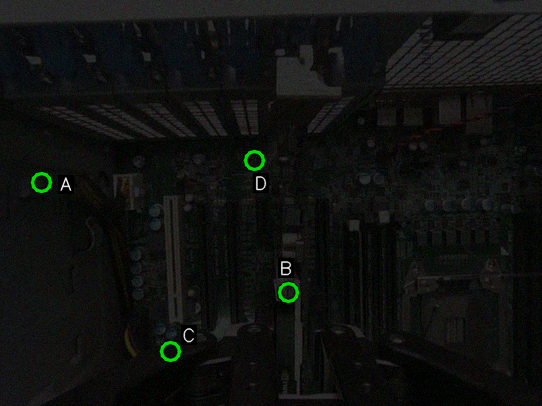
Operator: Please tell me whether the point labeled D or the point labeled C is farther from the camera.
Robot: The point labeled D.
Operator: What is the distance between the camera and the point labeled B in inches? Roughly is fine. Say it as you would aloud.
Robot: Five inches.
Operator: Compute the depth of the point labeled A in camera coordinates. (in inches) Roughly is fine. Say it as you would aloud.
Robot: Six inches.
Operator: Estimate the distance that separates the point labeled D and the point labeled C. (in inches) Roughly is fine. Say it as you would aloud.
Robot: Six inches.
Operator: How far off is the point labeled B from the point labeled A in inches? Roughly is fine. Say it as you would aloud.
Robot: Five inches.
